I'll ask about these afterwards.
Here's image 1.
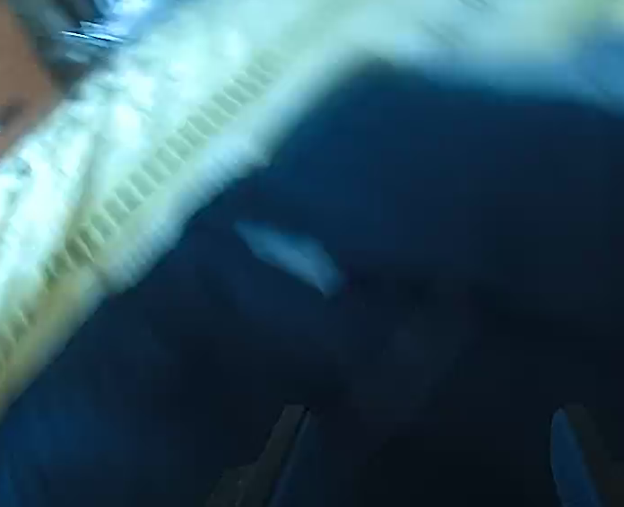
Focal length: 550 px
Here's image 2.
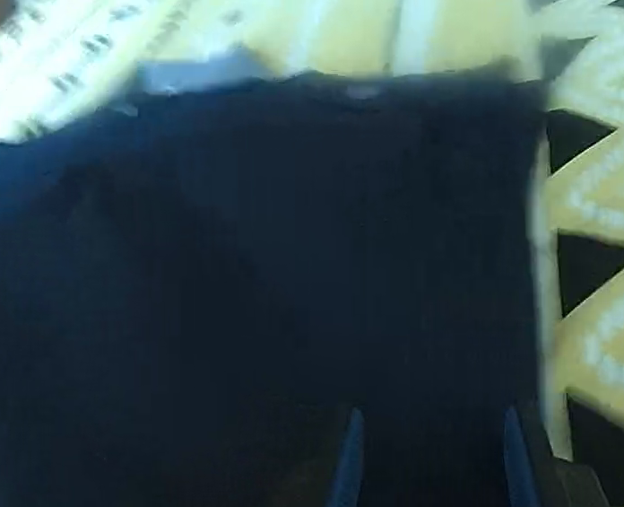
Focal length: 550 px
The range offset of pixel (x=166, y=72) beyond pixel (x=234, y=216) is 0.201 meters.
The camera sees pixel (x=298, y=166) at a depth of 0.242 meters.
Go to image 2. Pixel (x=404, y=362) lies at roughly 0.164 meters from the camera.
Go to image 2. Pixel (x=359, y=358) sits 0.171 meters from the camera.
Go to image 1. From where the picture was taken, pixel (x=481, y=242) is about 0.285 meters away.
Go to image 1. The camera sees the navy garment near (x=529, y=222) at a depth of 0.281 meters.
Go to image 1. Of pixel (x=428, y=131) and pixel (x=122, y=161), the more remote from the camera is pixel (x=122, y=161).
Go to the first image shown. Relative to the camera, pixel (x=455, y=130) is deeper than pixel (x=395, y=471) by 0.150 meters.
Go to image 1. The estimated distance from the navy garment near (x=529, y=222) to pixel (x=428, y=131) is 0.123 meters.
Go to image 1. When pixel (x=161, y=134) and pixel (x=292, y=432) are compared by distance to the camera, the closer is pixel (x=292, y=432).
